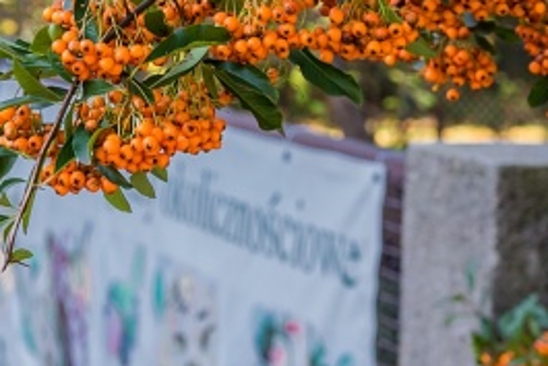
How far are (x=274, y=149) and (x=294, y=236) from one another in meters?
0.24

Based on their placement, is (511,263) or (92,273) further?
(92,273)

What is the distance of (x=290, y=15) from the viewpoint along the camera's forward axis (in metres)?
1.81

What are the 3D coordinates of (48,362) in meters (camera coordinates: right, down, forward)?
(-0.81, 0.65, 6.15)

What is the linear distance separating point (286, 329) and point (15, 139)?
8.52ft

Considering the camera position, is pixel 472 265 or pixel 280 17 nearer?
pixel 280 17

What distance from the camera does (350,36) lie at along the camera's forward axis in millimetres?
1925

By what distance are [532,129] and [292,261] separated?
885 cm

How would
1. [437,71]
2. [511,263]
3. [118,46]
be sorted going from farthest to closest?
[511,263], [437,71], [118,46]

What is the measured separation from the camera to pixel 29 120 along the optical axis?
182cm

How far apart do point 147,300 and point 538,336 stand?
204 cm

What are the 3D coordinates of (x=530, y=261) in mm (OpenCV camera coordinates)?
(528, 161, 3590)

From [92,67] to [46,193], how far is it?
447 cm

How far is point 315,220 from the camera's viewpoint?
4.18 m

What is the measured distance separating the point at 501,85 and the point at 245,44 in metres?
9.26

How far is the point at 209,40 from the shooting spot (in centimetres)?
178

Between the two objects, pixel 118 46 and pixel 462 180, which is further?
pixel 462 180

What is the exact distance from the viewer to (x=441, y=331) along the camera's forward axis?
12.3 ft

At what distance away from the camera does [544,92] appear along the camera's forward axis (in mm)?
2387

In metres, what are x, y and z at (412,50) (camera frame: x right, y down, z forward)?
(0.17, -0.16, 2.13)

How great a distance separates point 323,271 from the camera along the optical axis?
13.6 feet

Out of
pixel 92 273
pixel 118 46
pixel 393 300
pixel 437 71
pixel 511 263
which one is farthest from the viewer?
pixel 92 273

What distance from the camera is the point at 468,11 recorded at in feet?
6.79
